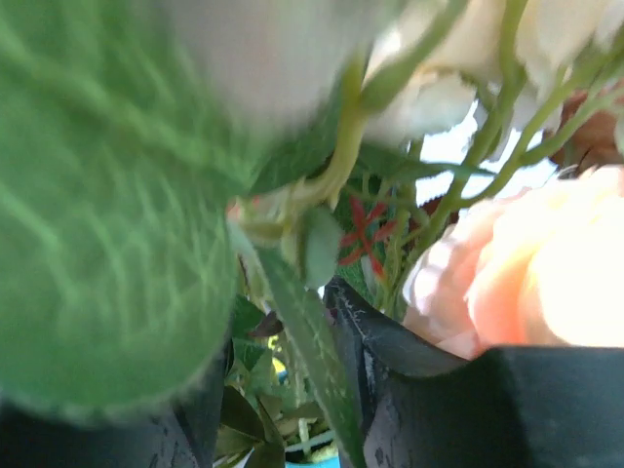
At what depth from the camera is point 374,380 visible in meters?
0.068

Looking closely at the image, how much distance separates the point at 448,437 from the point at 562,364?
0.060ft

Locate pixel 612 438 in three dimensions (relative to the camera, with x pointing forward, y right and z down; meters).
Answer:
(0.032, 0.022, 0.015)

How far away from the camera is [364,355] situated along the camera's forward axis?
3.25 inches

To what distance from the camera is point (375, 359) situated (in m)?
0.076

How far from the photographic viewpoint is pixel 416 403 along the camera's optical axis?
0.049 meters

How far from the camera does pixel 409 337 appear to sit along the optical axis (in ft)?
0.295

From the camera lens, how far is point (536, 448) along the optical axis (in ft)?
0.107

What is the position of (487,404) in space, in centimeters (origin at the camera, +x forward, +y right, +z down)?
(3.9, 1.6, 1.6)

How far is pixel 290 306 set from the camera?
0.100 meters

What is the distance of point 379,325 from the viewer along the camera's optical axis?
0.098 metres

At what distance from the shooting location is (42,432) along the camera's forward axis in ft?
0.125

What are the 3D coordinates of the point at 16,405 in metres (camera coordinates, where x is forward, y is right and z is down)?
(0.035, -0.026, 0.015)
